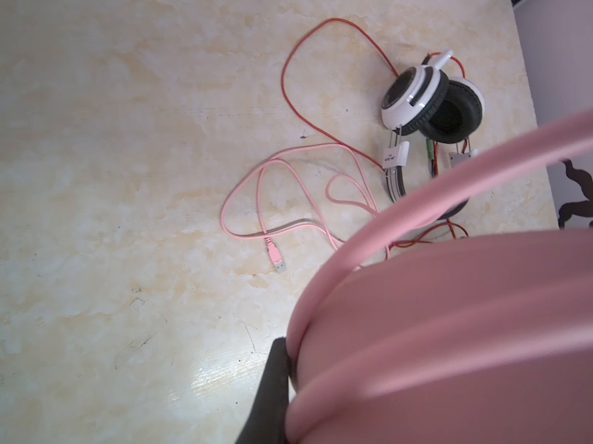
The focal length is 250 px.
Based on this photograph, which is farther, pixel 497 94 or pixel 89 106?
pixel 497 94

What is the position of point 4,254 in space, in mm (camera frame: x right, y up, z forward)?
(-315, -33, 264)

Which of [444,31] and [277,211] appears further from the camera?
[444,31]

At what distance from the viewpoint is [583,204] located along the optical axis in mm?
568

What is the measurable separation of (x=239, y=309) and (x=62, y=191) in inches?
9.75

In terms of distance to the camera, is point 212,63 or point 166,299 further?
point 212,63

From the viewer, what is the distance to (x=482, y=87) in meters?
0.516

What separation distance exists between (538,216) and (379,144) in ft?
1.342

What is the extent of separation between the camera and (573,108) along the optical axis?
54.8cm

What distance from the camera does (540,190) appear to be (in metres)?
0.549

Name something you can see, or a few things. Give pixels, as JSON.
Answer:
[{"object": "orange-red cable", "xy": [282, 80]}]

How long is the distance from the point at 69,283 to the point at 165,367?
5.63 inches

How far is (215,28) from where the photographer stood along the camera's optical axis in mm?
349

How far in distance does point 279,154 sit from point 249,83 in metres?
0.109

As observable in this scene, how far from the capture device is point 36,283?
0.272 metres

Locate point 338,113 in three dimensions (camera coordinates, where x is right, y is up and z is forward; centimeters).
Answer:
(7.0, 16.8, 40.4)

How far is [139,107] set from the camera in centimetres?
31.3

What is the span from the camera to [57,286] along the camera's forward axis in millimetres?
277
